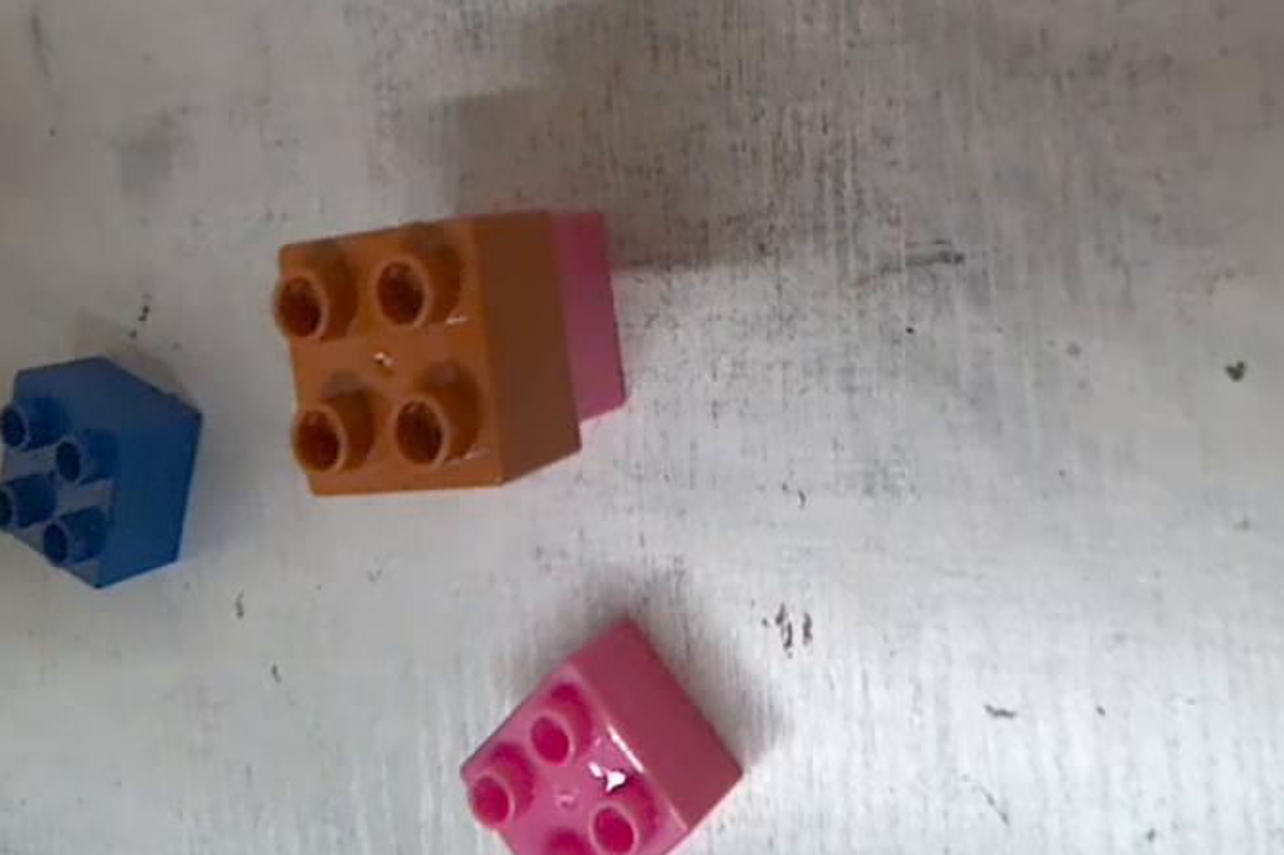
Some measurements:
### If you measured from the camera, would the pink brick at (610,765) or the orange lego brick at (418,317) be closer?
the orange lego brick

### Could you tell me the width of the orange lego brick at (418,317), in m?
0.04 m

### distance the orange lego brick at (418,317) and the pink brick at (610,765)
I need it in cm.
8 cm

